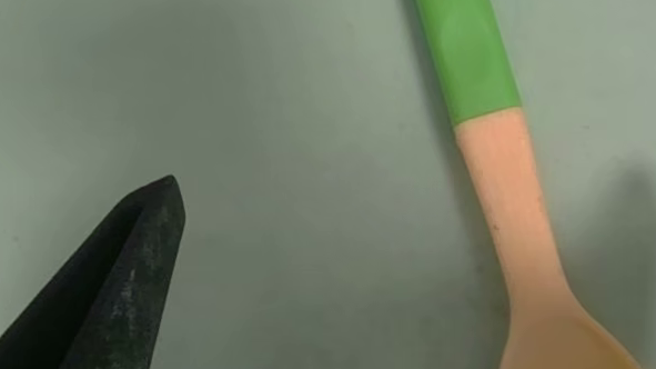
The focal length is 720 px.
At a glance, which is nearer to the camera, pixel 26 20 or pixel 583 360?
pixel 583 360

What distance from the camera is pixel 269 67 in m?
0.16

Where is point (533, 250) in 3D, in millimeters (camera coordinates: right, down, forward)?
(40, 13, 134)

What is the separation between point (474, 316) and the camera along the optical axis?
0.483 feet

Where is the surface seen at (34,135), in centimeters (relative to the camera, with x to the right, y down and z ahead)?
(-6.7, -1.1, 17.1)

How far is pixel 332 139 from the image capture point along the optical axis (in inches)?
6.22

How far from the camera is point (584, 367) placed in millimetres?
131

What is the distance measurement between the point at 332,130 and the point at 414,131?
1.8cm

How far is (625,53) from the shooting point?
149mm

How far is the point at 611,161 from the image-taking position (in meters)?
0.15

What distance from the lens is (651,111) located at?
0.15 metres

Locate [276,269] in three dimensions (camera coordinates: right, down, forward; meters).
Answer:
(-0.011, 0.019, 0.156)

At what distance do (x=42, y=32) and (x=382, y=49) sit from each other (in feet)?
0.26

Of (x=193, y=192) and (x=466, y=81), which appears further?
(x=193, y=192)

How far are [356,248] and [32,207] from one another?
75mm

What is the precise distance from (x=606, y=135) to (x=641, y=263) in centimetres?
2.8

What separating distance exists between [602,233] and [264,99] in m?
0.08

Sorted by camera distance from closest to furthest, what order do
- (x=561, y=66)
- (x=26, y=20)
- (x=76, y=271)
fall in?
(x=76, y=271)
(x=561, y=66)
(x=26, y=20)

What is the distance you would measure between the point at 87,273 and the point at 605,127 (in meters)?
0.11

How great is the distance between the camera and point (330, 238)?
6.11 inches

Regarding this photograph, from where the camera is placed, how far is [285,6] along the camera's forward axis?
0.539 feet

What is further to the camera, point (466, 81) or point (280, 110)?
point (280, 110)

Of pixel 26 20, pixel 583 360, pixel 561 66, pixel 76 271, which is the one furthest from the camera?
pixel 26 20
